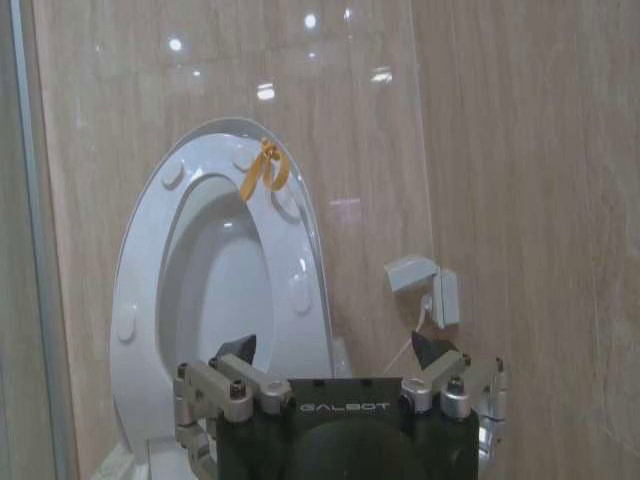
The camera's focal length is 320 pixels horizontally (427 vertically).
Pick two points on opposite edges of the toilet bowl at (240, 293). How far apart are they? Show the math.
Real span: about 36.7 cm
Edges: (113, 310), (324, 283)
Apparent span = sqrt((324 - 113)^2 + (310 - 283)^2) = 213 px
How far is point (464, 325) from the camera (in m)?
0.769
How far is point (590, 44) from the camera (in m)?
0.345
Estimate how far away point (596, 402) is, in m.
0.381
